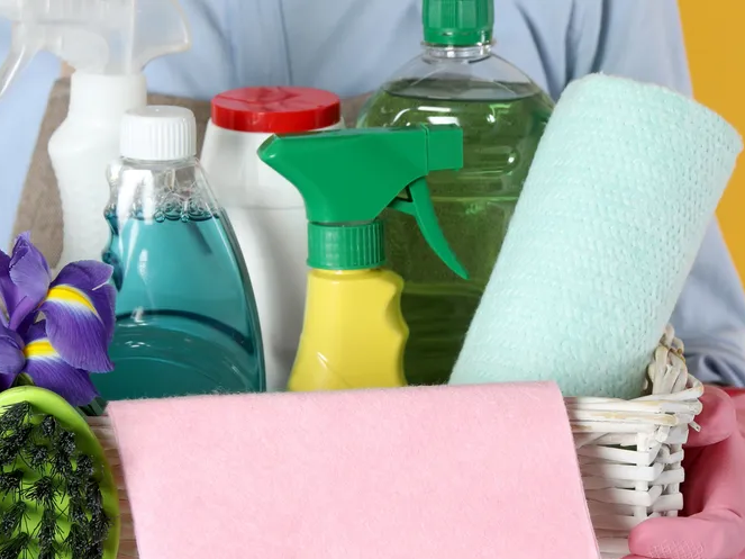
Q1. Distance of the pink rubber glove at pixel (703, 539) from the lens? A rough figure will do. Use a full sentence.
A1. Measured from the camera, the pink rubber glove at pixel (703, 539) is 97cm away.

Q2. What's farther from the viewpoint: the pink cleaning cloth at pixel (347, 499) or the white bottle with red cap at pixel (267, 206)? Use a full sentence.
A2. Of the two, the pink cleaning cloth at pixel (347, 499) and the white bottle with red cap at pixel (267, 206), the farther is the white bottle with red cap.

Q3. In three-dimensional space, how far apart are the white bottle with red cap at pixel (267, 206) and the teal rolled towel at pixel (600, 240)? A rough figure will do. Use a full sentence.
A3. The white bottle with red cap at pixel (267, 206) and the teal rolled towel at pixel (600, 240) sit about 18cm from each other.

